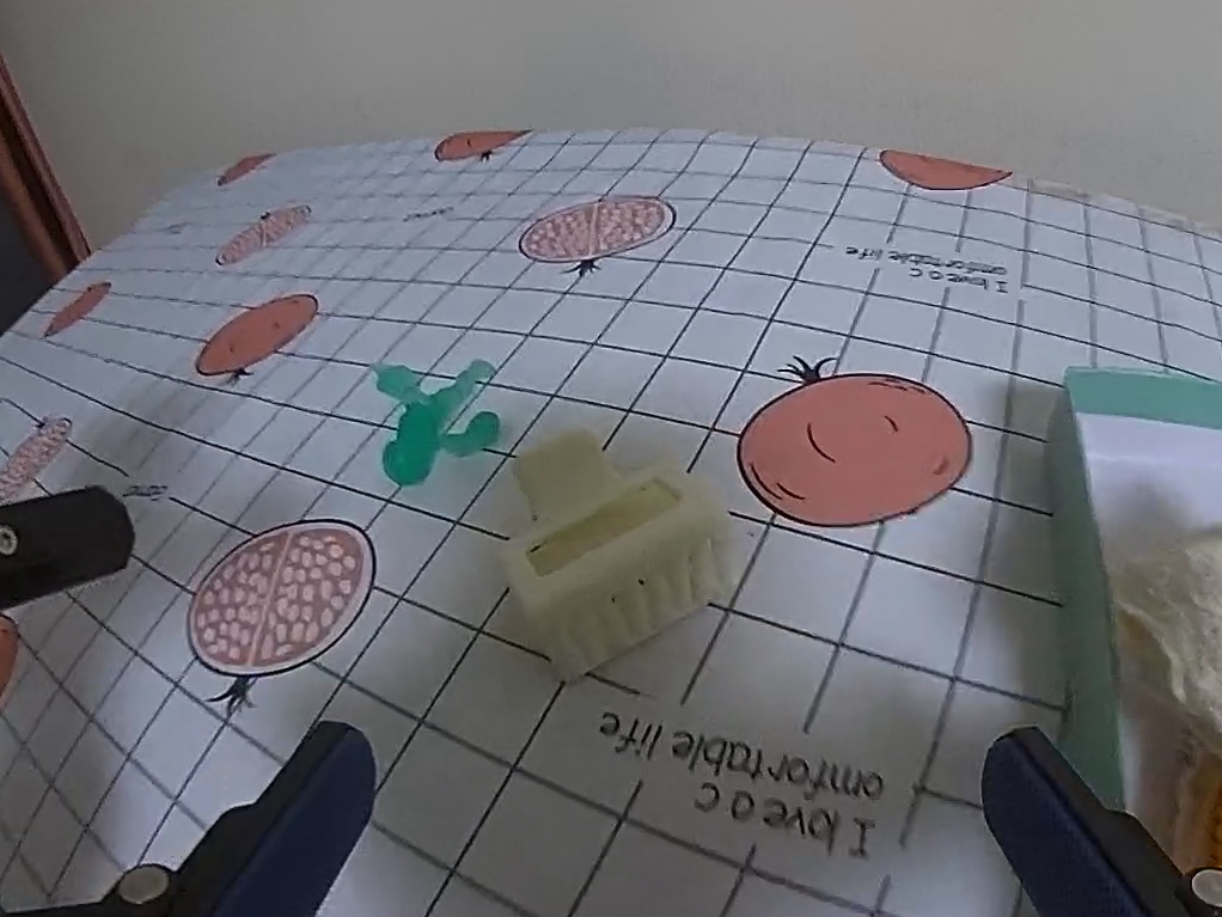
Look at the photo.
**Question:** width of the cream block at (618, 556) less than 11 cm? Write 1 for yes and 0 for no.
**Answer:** 1

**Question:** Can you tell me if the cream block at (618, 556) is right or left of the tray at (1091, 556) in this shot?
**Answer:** left

